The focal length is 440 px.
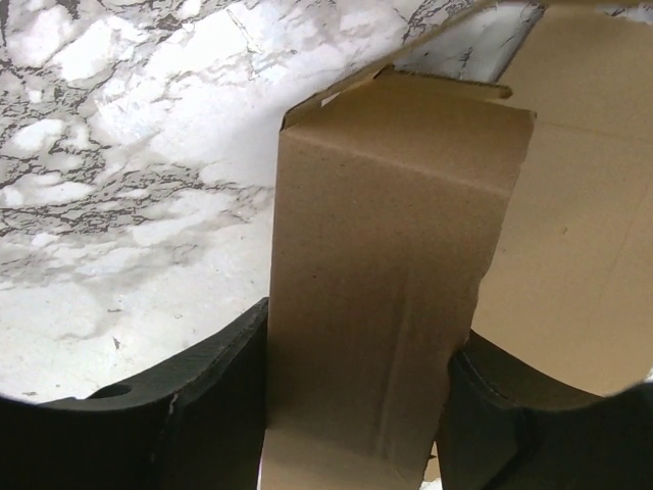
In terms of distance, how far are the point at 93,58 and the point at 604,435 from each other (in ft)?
0.632

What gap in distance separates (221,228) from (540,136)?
145mm

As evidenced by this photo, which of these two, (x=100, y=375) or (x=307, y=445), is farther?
(x=100, y=375)

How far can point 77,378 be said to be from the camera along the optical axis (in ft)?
0.770

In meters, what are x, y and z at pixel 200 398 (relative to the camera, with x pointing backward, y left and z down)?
(-0.076, 0.021, 0.026)

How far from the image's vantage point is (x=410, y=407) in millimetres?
106

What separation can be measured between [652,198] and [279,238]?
192mm

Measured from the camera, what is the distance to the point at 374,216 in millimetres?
88

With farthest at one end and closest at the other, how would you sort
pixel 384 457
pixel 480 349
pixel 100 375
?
pixel 100 375, pixel 384 457, pixel 480 349

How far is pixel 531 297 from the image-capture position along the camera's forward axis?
203 mm

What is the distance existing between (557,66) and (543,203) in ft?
0.188

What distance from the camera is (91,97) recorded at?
177 millimetres

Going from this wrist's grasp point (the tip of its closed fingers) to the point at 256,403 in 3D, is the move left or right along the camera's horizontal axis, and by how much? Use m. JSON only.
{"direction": "left", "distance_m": 0.026}

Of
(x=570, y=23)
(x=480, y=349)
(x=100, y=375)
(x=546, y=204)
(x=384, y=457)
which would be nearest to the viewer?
(x=480, y=349)

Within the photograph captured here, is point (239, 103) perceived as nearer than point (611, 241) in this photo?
Yes

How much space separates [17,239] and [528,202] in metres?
0.221

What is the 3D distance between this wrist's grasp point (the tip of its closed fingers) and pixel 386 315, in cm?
5.2

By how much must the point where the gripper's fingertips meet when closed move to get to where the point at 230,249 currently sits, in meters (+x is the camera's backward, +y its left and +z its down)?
(-0.057, 0.051, -0.018)

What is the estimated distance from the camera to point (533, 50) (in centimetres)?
17.0

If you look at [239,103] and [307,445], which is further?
[239,103]

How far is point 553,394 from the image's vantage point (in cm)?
6.7

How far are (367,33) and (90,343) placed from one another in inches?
7.54

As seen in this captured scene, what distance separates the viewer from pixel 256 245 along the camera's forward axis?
0.205m

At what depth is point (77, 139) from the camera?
0.601 feet

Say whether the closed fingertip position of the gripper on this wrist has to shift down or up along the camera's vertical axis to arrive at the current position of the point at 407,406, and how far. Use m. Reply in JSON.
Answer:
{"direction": "down", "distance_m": 0.019}

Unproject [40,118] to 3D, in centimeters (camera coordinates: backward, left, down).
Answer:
(-18.0, 10.8, -4.8)

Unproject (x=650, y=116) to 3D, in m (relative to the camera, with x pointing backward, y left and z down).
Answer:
(-0.181, -0.143, -0.057)
